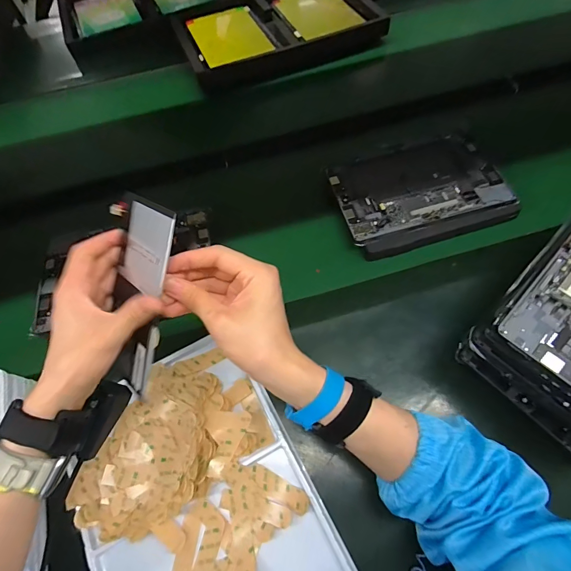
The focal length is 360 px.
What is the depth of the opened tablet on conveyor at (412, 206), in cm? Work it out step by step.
Edges: (343, 218), (498, 170)
Physical size ~ 25.9 cm
Size in pixels = sqrt((498 - 343)**2 + (218 - 170)**2) = 162 px
Distance = focal length * physical size / size in pixels = 360 * 25.9 / 162 = 57.6 cm
